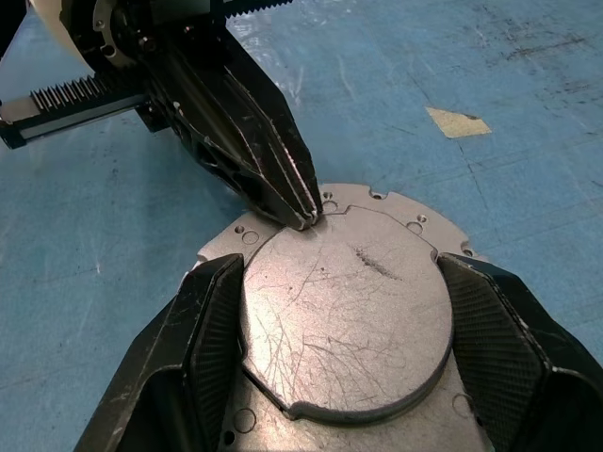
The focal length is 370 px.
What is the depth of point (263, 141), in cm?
10.9
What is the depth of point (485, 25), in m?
0.250
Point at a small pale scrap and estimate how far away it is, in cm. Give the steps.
Pixel: (458, 122)
Endpoints: (433, 121), (489, 133)
Apparent span = sqrt((489 - 433)**2 + (133 - 121)**2) = 57 px
Actual span ~ 2.9 cm
Distance from the camera = focal length * actual span / apparent span = 370 * 2.9 / 57 = 18.8 cm
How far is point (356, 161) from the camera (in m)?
0.181
